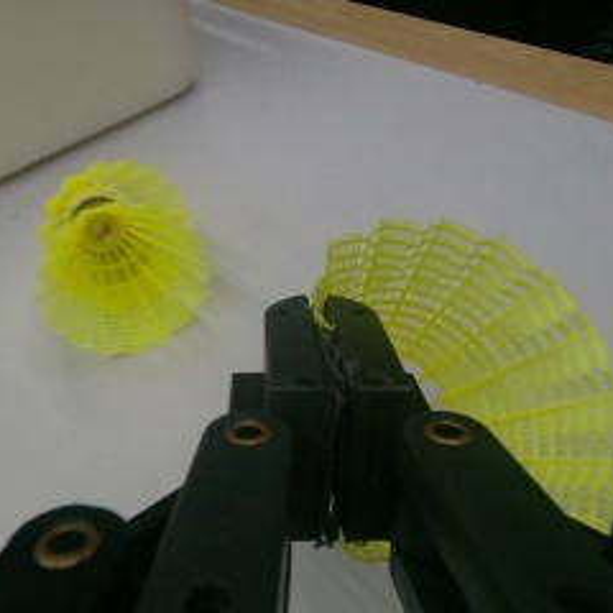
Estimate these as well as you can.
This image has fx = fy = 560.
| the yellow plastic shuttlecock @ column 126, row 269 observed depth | 25 centimetres |
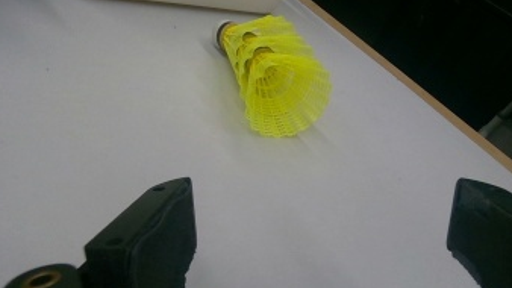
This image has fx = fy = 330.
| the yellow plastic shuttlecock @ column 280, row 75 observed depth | 26 centimetres |
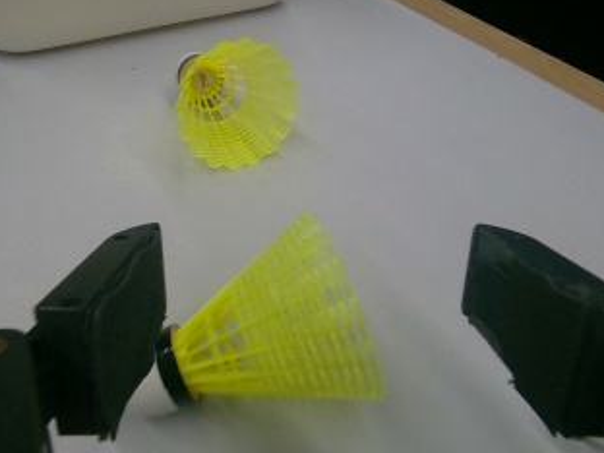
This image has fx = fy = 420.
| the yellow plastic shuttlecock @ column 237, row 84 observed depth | 23 centimetres |
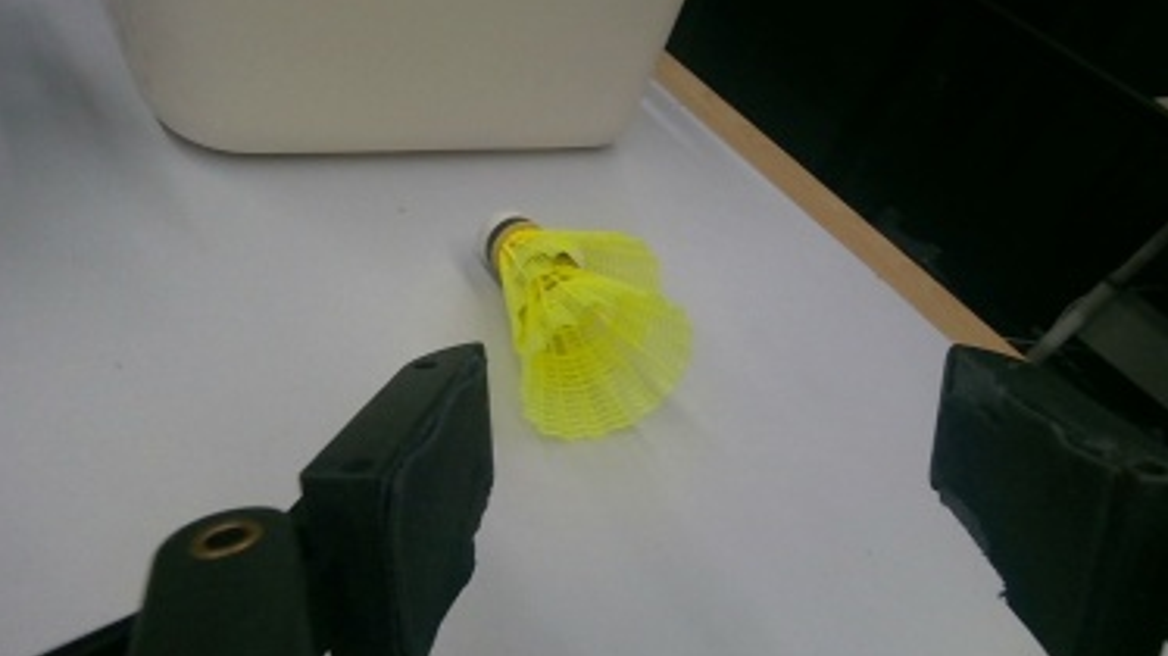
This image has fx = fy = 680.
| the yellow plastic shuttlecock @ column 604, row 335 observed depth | 27 centimetres |
